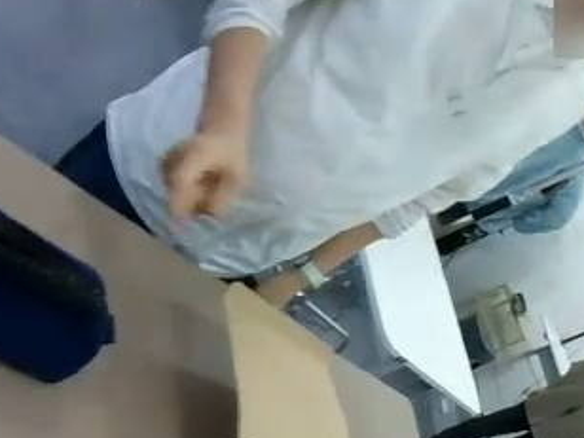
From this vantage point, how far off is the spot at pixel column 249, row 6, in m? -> 0.789 m
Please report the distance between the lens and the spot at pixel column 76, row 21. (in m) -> 2.562 m
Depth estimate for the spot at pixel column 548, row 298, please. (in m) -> 4.731 m
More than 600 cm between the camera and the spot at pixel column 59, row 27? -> no
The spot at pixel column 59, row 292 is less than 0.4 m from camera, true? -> no
